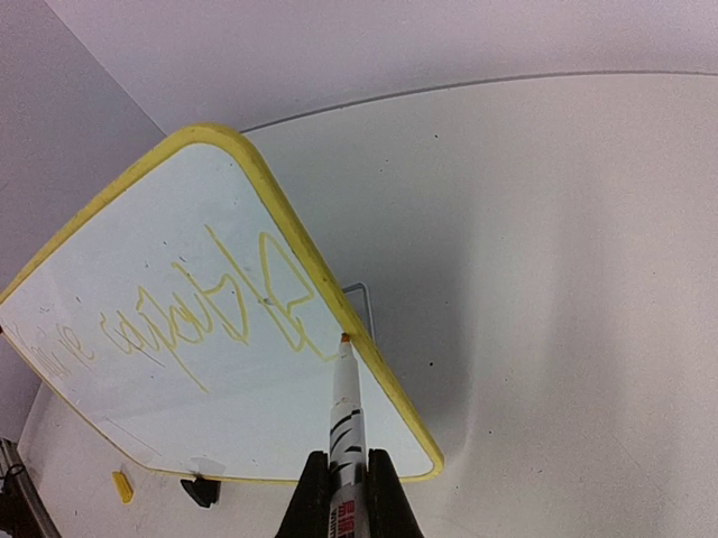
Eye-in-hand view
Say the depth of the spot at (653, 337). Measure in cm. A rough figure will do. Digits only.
20
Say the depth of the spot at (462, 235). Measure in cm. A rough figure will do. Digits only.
31
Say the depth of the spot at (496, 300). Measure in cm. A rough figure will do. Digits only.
27
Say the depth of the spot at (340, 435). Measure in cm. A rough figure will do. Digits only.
10
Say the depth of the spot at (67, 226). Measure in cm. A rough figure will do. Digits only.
14
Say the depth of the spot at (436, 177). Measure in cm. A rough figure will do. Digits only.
37
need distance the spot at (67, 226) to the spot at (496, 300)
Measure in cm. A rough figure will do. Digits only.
27
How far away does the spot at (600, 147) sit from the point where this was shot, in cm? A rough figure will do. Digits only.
29
